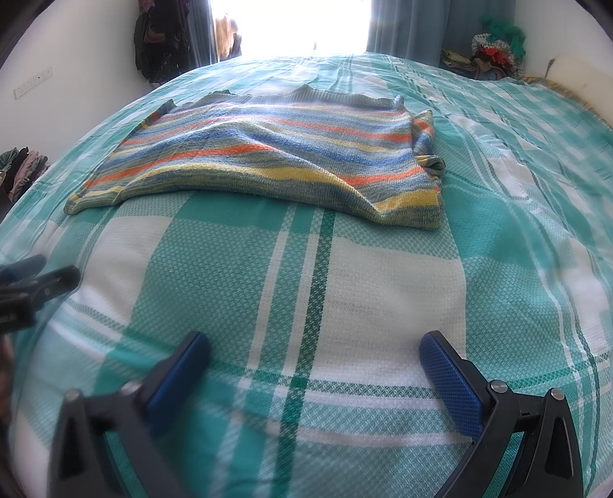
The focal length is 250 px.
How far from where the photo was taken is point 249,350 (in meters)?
0.088

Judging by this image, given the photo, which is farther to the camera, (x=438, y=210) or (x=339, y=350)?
(x=438, y=210)

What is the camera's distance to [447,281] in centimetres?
10.0

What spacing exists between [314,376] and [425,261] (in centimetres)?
7.3

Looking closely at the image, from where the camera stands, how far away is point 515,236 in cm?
11.9

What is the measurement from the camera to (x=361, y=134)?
19.7 cm

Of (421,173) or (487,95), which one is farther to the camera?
(487,95)

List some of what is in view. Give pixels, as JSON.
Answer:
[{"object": "bright window", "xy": [290, 17]}]

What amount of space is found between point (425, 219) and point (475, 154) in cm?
16.9

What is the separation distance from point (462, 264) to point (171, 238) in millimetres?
148

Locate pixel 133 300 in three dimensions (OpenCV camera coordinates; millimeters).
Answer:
(-83, 23, 95)

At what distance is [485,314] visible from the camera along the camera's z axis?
0.088 m

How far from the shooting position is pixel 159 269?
0.104m

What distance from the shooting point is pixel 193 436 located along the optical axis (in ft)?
0.215

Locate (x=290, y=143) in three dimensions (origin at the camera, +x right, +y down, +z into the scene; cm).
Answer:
(-1.3, -7.9, 17.3)

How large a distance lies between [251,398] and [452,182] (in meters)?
0.189

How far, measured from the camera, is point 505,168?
0.194m
